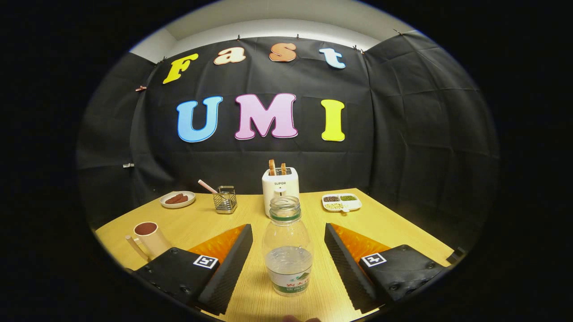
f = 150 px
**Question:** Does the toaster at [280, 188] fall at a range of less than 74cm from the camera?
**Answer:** Yes.

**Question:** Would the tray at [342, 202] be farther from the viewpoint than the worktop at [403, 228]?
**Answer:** Yes.

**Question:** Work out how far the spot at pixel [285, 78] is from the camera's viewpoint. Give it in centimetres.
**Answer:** 72.1cm.

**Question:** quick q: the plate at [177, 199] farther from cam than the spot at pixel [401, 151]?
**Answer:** No.

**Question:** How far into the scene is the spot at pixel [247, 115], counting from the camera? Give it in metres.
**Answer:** 0.725m.

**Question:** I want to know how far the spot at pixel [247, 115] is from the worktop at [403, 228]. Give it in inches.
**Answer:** 34.9in.

